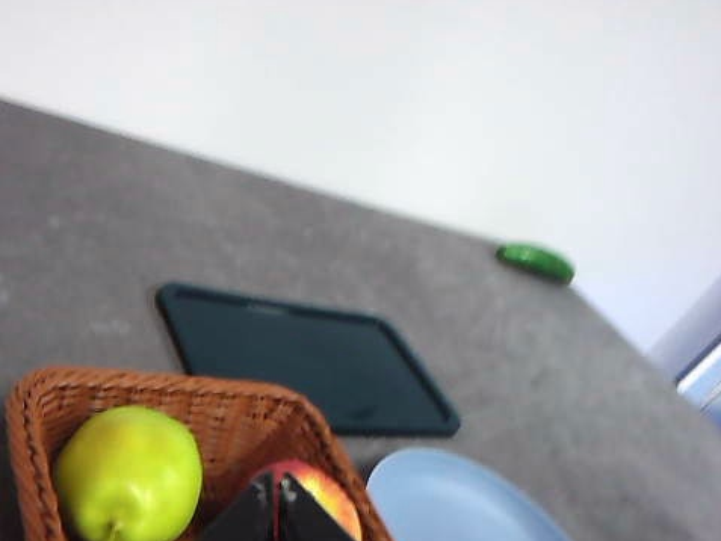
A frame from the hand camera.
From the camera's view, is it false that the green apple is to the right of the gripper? yes
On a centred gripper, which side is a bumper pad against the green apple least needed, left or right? right
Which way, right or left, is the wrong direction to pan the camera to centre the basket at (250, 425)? right
